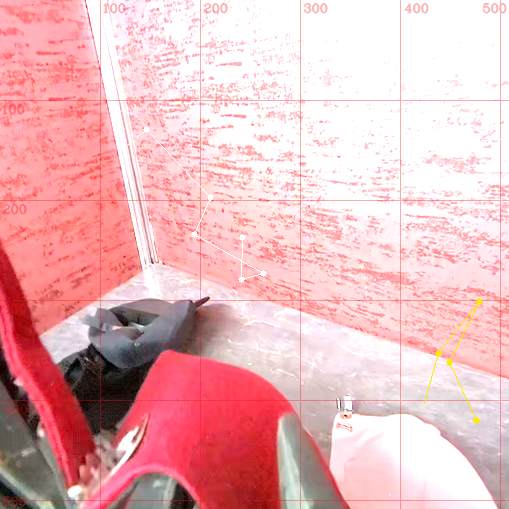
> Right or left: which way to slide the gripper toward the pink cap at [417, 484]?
right
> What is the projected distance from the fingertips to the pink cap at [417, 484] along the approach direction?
17.1 cm
